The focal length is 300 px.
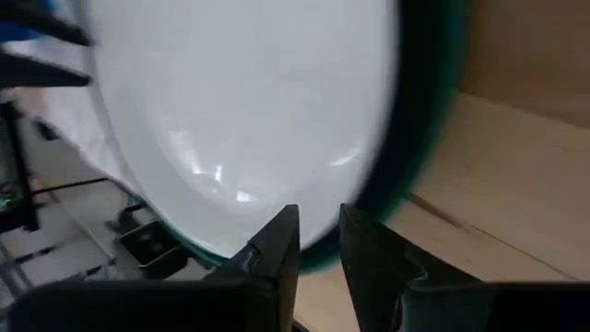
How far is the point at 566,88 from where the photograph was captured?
0.349 ft

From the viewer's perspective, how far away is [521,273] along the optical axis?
13.0 centimetres

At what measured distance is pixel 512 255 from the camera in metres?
0.131

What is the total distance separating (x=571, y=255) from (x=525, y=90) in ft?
0.225

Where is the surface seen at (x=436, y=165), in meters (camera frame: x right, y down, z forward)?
(0.066, 0.001, 0.139)

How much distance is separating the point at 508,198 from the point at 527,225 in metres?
0.013

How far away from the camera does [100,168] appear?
34.1cm

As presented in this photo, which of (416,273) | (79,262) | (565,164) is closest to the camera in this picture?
(416,273)

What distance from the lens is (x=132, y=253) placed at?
0.798 ft

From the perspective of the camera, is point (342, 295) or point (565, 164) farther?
point (342, 295)

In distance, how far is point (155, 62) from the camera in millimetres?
216

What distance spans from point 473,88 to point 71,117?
41.3 centimetres

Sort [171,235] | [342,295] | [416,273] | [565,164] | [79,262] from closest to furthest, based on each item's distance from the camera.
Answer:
[416,273], [565,164], [342,295], [171,235], [79,262]

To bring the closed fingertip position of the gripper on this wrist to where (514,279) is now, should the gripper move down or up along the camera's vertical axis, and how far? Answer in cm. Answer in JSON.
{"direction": "down", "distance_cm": 3.3}

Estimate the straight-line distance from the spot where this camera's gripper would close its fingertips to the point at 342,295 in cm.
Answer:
10.8

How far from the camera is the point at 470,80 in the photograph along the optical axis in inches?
4.80

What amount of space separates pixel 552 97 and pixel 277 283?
0.121 meters

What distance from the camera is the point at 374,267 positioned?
0.253ft

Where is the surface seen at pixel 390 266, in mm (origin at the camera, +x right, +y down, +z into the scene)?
(22, 23, 68)

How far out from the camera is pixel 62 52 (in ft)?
1.023

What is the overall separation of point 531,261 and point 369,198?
0.072 meters

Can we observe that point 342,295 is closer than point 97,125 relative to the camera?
Yes

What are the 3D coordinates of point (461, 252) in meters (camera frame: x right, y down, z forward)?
(0.080, 0.042, 0.143)

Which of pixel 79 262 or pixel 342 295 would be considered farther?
pixel 79 262

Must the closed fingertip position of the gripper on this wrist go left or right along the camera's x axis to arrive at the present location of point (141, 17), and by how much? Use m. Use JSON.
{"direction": "left", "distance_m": 0.118}

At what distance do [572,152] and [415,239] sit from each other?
0.243ft

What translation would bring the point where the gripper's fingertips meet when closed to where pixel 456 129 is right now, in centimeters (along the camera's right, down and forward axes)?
(6.1, -3.4, 2.1)
